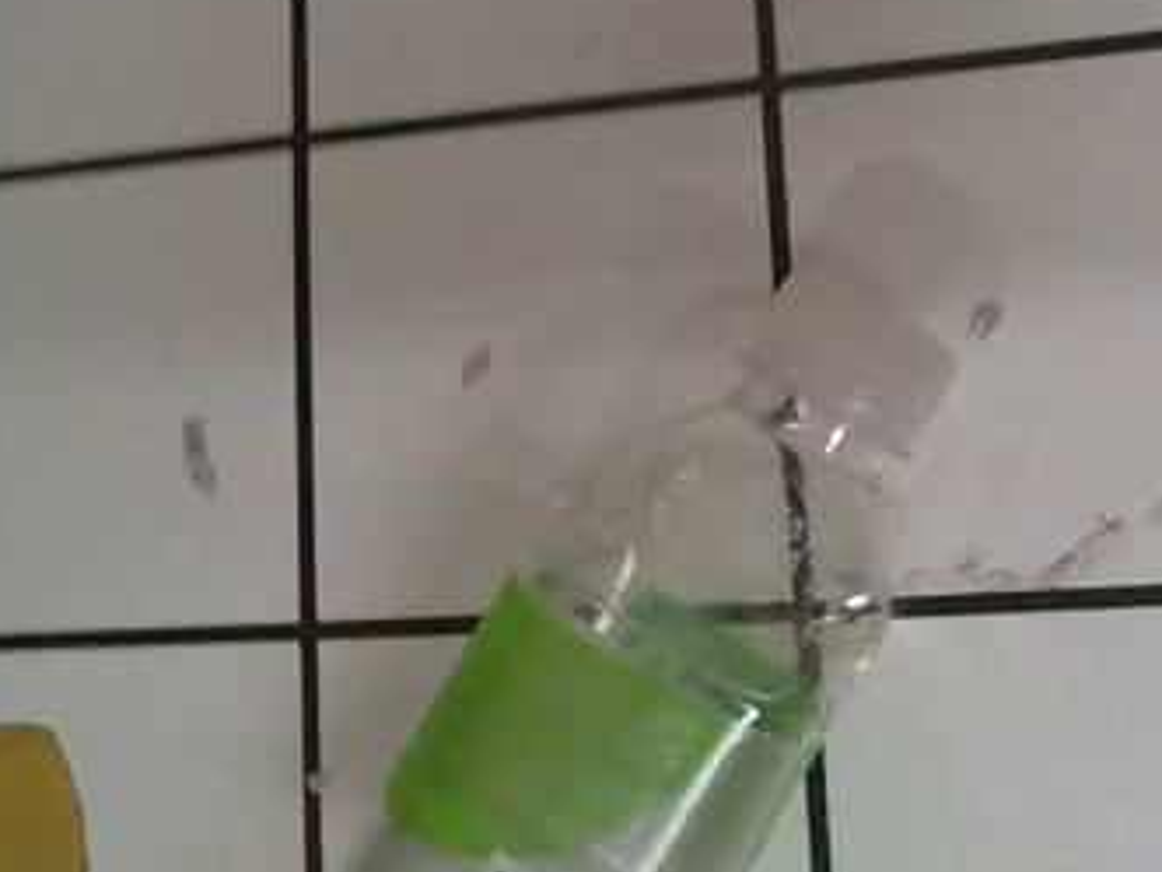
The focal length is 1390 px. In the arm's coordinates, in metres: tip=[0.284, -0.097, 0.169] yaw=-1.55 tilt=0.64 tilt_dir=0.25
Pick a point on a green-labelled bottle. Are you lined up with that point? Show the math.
Green-labelled bottle: at (621, 793)
Spot straight below the gripper: (900, 618)
Gap right in the picture ≈ -0.037 m
Gap up in the picture ≈ -0.021 m
Picture right, in the arm's axes = (cos(yaw), sin(yaw)) = (cos(-1.55), sin(-1.55)) = (0.021, -1.000)
Picture up, in the arm's axes = (-sin(yaw), cos(yaw)) = (1.000, 0.021)
Move = gap right · picture right + gap up · picture up = -0.037 · (0.021, -1.000) + (-0.021) · (1.000, 0.021) = (-0.022, 0.037) m
New position = tip + move = (0.284, -0.097) + (-0.022, 0.037) = (0.262, -0.060) m
Distance to move = √((-0.022)² + 0.037²) = 0.043 m
Lined up (within 0.02 m)? 0.043 ≥ 0.02, so no
